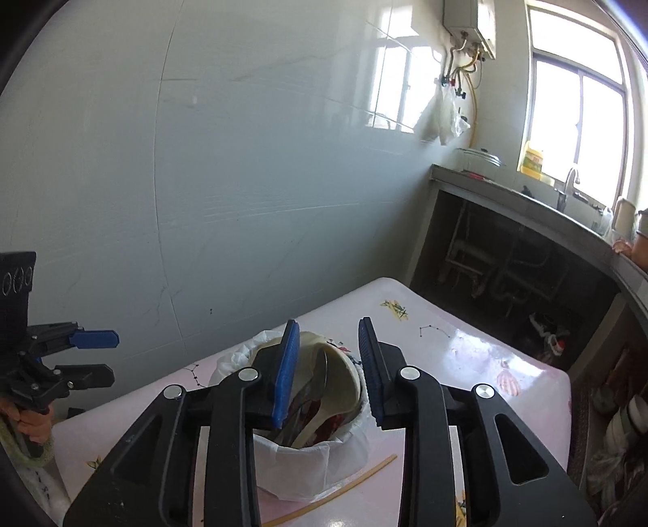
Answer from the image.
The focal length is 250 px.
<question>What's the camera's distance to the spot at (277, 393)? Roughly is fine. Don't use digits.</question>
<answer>seven centimetres</answer>
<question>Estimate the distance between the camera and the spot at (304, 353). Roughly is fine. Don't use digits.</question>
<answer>sixteen centimetres</answer>
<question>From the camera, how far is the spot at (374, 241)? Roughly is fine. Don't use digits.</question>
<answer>ninety-eight centimetres</answer>
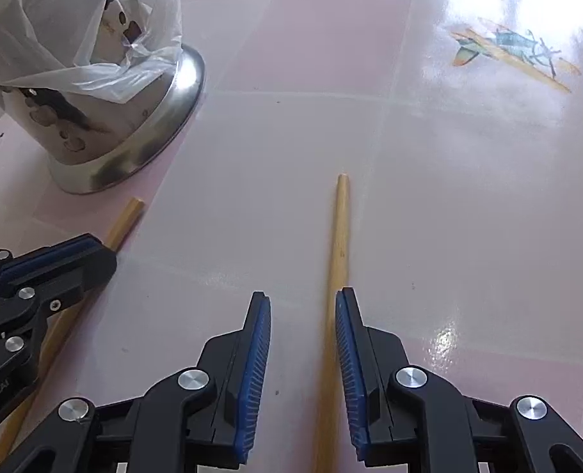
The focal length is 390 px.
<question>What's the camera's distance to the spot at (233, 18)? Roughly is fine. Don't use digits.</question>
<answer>twenty-three centimetres</answer>
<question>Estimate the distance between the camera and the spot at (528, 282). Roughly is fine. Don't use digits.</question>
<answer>twelve centimetres</answer>
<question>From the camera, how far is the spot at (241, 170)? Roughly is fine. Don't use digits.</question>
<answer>seventeen centimetres</answer>
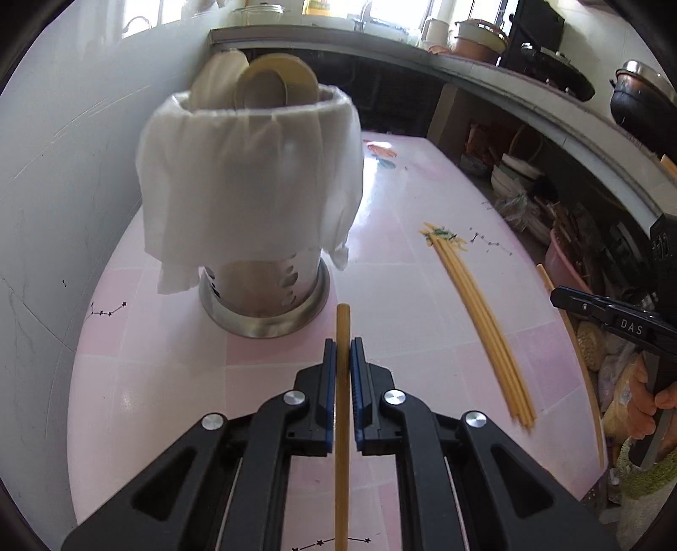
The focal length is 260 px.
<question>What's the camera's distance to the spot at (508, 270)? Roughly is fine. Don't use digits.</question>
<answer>thirty-one centimetres</answer>
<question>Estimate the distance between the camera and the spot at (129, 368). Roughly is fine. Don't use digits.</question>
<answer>fifteen centimetres</answer>
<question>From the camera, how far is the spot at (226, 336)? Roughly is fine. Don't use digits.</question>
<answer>nineteen centimetres</answer>
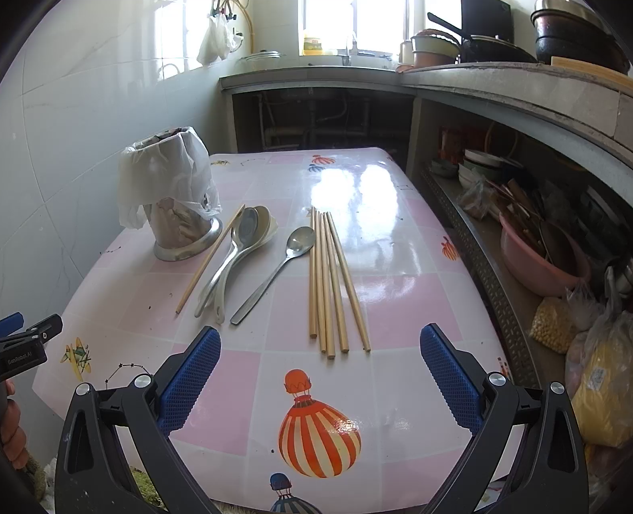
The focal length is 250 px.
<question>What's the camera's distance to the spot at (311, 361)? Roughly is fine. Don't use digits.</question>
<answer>twenty-one centimetres</answer>
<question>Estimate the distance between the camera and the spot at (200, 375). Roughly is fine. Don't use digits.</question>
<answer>nine centimetres</answer>
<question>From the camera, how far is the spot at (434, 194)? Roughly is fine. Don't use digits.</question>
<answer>eighty-four centimetres</answer>
